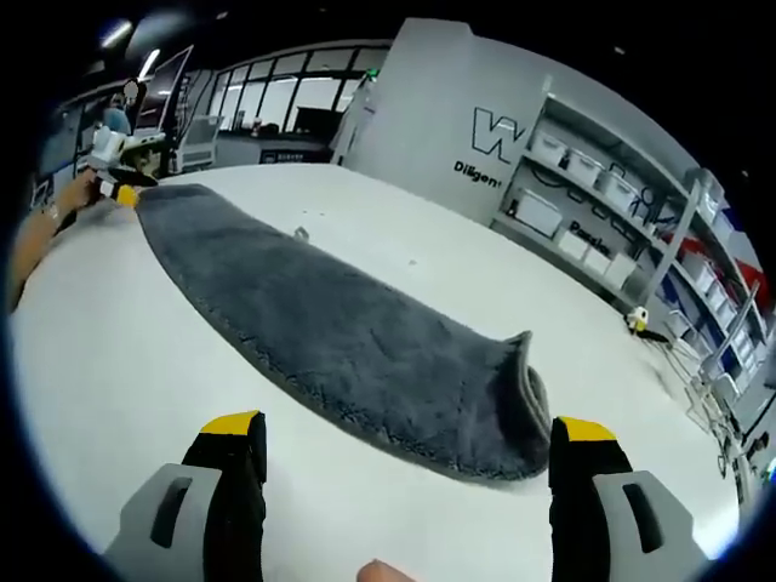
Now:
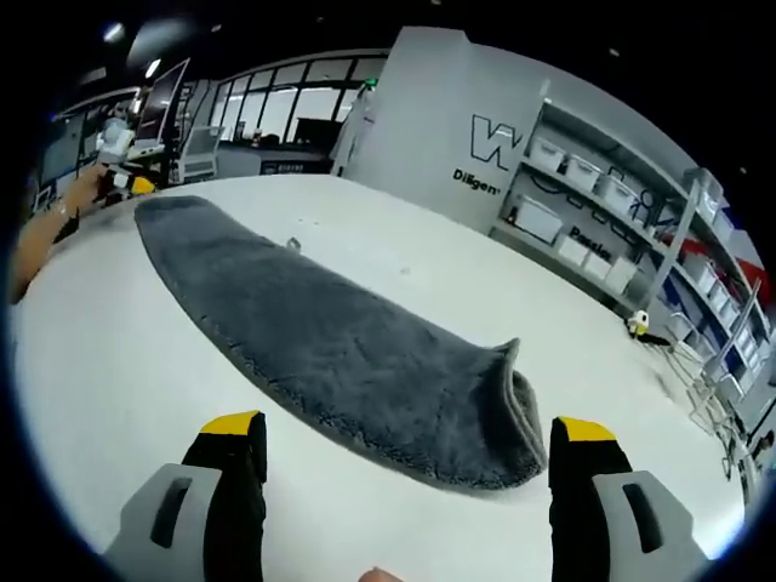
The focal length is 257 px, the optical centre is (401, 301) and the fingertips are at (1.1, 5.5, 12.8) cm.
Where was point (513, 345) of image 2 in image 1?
[525, 337]
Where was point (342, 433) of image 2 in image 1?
[365, 429]
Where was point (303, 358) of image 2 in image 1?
[320, 352]
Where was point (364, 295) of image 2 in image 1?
[375, 286]
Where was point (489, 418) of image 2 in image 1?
[505, 411]
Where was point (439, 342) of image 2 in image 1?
[453, 335]
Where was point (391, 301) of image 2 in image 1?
[404, 293]
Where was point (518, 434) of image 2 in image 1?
[535, 426]
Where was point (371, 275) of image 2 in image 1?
[378, 267]
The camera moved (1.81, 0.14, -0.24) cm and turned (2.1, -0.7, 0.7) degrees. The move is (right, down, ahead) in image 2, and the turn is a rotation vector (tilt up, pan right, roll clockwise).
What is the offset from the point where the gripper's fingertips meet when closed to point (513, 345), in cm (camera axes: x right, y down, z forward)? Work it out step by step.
In image 1: (525, 337)
Lens distortion: too large to triangulate
Estimated depth ≈ 24.2 cm
Right of the camera ≈ 11.5 cm
Down from the camera ≈ 4.5 cm
Offset = (right, down, depth) - fingertips = (11.5, 4.5, 24.2) - (1.1, 5.5, 12.8) = (10.4, -1.0, 11.4) cm
Between the fingers? no
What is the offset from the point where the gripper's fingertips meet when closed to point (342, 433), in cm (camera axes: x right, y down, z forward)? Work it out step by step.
In image 1: (365, 429)
Lens distortion: too large to triangulate
Estimated depth ≈ 15.2 cm
Right of the camera ≈ -3.9 cm
Down from the camera ≈ 8.8 cm
Offset = (right, down, depth) - fingertips = (-3.9, 8.8, 15.2) - (1.1, 5.5, 12.8) = (-5.0, 3.3, 2.4) cm
Between the fingers? no
